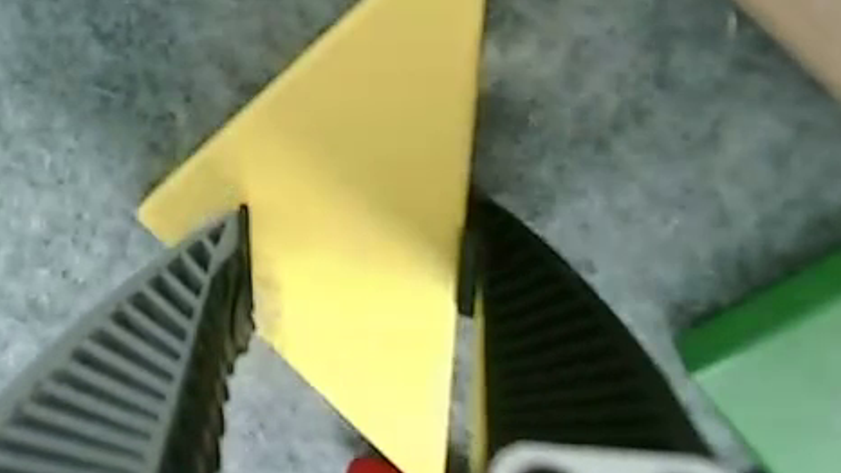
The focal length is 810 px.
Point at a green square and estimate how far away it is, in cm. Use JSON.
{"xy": [805, 365], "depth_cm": 11.6}
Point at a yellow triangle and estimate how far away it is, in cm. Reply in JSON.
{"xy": [345, 161], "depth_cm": 12.2}
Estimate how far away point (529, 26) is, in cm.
11.6
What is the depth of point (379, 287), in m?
0.129
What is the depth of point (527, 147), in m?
0.122
